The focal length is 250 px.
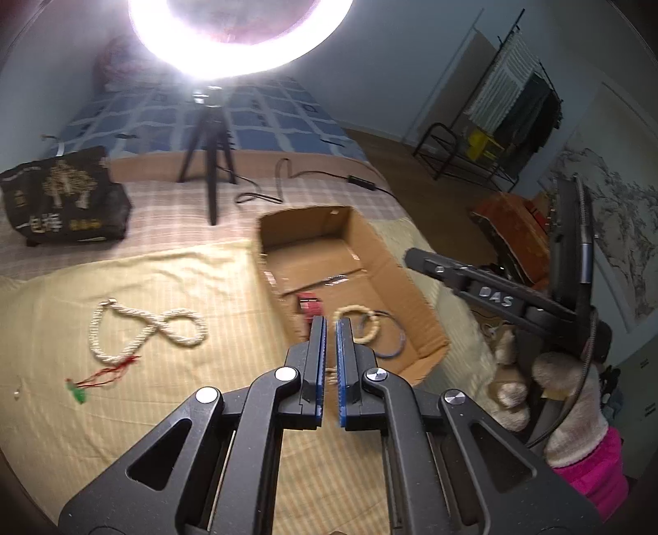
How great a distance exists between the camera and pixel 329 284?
0.36 meters

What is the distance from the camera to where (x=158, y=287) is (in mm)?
260

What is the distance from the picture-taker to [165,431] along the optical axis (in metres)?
0.05

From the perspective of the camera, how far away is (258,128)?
24.75 inches

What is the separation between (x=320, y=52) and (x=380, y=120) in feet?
2.57

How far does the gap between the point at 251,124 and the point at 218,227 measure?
0.45 metres

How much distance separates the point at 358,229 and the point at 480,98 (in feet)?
5.95

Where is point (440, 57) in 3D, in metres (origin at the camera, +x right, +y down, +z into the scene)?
(0.868, -1.580, 1.361)

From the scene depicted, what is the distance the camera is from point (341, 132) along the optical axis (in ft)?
2.66

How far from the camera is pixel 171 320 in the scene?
24.5cm

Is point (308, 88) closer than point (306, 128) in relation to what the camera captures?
No

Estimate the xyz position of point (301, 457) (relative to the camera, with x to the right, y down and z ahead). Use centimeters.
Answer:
(-3.0, 20.8, 20.6)

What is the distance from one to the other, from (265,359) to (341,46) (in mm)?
1741

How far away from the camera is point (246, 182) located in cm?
44.2

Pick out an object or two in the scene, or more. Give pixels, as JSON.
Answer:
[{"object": "fuzzy cream glove", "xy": [580, 406]}, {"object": "bright pink sleeve", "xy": [596, 477]}]

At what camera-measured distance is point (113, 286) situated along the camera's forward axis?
0.755ft

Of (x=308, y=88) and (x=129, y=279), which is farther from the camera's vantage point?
(x=308, y=88)

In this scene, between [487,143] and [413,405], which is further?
[487,143]
